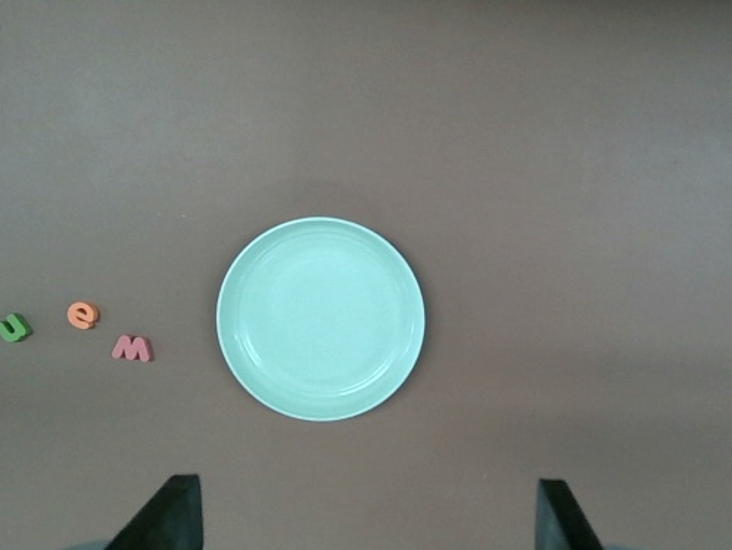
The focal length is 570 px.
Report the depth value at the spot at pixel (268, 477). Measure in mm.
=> 598mm.
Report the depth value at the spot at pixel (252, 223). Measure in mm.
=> 573mm.
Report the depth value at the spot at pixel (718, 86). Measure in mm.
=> 541mm.
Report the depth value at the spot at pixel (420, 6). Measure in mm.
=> 546mm.
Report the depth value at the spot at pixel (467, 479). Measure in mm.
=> 589mm.
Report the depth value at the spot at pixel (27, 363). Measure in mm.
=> 595mm.
